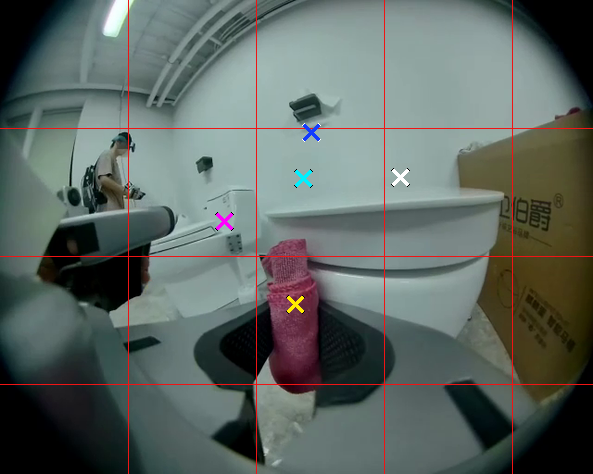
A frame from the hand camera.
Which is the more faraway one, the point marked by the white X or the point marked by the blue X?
the point marked by the blue X
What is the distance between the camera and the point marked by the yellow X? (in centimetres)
8.3 centimeters
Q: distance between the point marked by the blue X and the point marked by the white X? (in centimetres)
56.6 centimeters
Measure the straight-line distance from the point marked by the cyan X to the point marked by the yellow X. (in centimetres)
86.2 centimeters
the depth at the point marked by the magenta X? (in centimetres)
74.5 centimeters
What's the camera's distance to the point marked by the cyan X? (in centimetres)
85.0 centimeters
